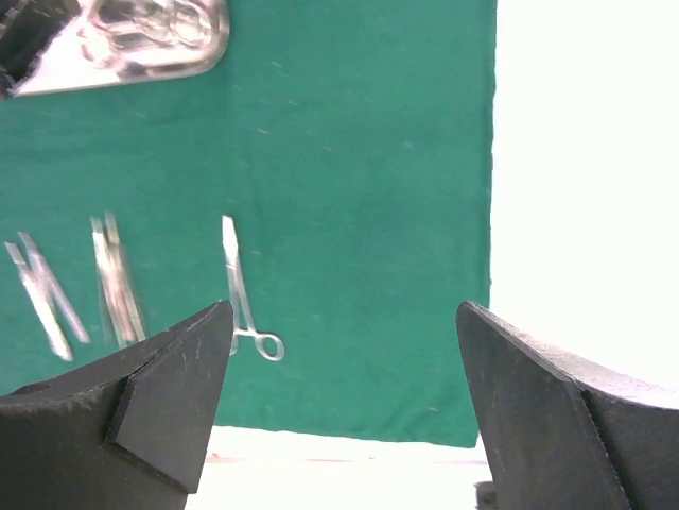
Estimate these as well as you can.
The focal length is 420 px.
Question: How far apart are the jaw tips and the green cloth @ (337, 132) (mm)? Return JSON.
Answer: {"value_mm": 189}

Question: How far apart are the jaw tips and the thin silver scissor-like instrument @ (237, 286) (mm)? Return JSON.
Answer: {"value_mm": 234}

